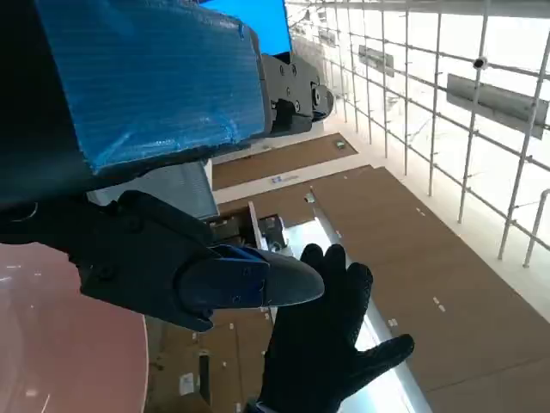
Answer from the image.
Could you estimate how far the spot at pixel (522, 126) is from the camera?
2.712 m
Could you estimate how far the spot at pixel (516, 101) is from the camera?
2.731 m
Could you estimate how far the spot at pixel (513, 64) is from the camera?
2.711 m
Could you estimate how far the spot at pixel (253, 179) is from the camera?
4.521 m
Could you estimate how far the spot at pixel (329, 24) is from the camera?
5.345 m
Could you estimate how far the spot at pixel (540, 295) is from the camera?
2.511 m
